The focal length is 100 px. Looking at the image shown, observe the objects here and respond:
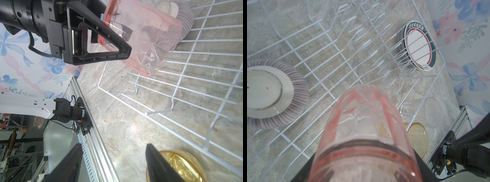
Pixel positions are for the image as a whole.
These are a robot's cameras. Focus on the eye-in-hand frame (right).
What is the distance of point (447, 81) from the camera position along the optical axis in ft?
1.84

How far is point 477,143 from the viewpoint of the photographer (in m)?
0.16

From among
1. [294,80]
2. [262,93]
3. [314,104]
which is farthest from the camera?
[314,104]

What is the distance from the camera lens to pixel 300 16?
232mm

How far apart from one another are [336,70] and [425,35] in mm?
393

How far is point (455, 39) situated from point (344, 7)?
57.1 centimetres

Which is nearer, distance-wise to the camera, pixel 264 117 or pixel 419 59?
pixel 264 117

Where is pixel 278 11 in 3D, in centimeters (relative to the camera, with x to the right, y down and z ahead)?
(-19.4, -16.0, 21.1)

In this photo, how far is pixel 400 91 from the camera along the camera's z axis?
37.5 centimetres

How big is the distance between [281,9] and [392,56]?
1.058ft

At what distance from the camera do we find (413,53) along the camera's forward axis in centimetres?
38.9

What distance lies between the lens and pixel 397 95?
36.3cm

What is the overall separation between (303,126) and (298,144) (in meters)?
0.03

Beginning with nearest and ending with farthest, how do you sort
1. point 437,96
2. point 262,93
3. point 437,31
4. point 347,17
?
1. point 262,93
2. point 347,17
3. point 437,96
4. point 437,31

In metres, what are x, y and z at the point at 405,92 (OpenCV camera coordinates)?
(0.132, 0.005, 0.386)

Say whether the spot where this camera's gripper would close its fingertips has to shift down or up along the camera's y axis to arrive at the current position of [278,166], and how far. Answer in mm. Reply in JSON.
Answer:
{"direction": "down", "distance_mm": 83}

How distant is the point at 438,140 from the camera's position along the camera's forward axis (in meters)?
0.46

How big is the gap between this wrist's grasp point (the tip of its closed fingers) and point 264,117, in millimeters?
145

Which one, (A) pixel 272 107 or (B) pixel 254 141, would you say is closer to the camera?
(A) pixel 272 107

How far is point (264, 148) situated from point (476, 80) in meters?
0.83

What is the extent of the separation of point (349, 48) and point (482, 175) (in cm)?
55.2

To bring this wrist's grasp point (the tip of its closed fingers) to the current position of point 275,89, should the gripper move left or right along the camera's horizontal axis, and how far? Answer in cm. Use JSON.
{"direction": "left", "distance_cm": 12.1}

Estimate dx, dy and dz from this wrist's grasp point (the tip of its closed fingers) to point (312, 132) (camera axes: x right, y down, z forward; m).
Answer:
(-0.117, 0.034, 0.124)

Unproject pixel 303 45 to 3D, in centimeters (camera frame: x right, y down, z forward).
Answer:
(-15.1, -9.8, 22.7)

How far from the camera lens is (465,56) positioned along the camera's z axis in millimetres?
548

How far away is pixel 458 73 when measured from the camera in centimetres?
59.4

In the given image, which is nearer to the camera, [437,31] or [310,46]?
[310,46]
